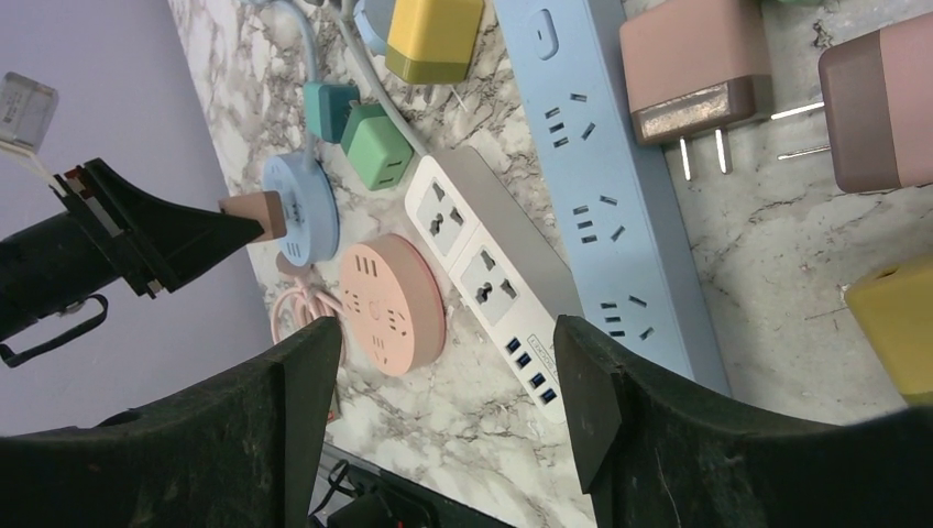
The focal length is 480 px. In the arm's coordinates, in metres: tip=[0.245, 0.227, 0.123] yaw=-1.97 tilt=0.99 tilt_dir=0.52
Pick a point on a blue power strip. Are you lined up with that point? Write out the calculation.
Blue power strip: at (616, 211)
Where the gripper would land if lowered straight down: (603, 268)
Error right in the picture ≈ 0.004 m
Error up in the picture ≈ 0.024 m
Picture right, in the arm's axes = (cos(yaw), sin(yaw)) = (cos(-1.97), sin(-1.97)) = (-0.389, -0.921)
Picture up, in the arm's axes = (-sin(yaw), cos(yaw)) = (0.921, -0.389)
Move = error right * picture right + error up * picture up = 0.004 * (-0.389, -0.921) + 0.024 * (0.921, -0.389) = (0.021, -0.013) m
Target = tip + move = (0.245, 0.227) + (0.021, -0.013) = (0.266, 0.214) m
Distance to move = sqrt(0.021^2 + (-0.013)^2) = 0.025 m
Lined up (within 0.02 m)? 0.025 >= 0.02, so no
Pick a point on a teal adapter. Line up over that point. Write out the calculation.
Teal adapter: at (377, 149)
Where the gripper would land if lowered straight down: (603, 268)
Error right in the picture ≈ -0.177 m
Error up in the picture ≈ 0.035 m
Picture right, in the arm's axes = (cos(yaw), sin(yaw)) = (cos(-1.97), sin(-1.97)) = (-0.389, -0.921)
Picture up, in the arm's axes = (-sin(yaw), cos(yaw)) = (0.921, -0.389)
Move = error right * picture right + error up * picture up = -0.177 * (-0.389, -0.921) + 0.035 * (0.921, -0.389) = (0.101, 0.149) m
Target = tip + move = (0.245, 0.227) + (0.101, 0.149) = (0.346, 0.376) m
Distance to move = sqrt(0.101^2 + 0.149^2) = 0.180 m
Already lined up (within 0.02 m)? 0.180 >= 0.02, so no
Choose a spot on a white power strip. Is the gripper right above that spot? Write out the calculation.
White power strip: at (506, 270)
Where the gripper would land if lowered straight down: (603, 268)
Error right in the picture ≈ -0.054 m
Error up in the picture ≈ -0.015 m
Picture right, in the arm's axes = (cos(yaw), sin(yaw)) = (cos(-1.97), sin(-1.97)) = (-0.389, -0.921)
Picture up, in the arm's axes = (-sin(yaw), cos(yaw)) = (0.921, -0.389)
Move = error right * picture right + error up * picture up = -0.054 * (-0.389, -0.921) + (-0.015) * (0.921, -0.389) = (0.007, 0.056) m
Target = tip + move = (0.245, 0.227) + (0.007, 0.056) = (0.252, 0.283) m
Distance to move = sqrt(0.007^2 + 0.056^2) = 0.056 m
Lined up (within 0.02 m)? 0.056 >= 0.02, so no
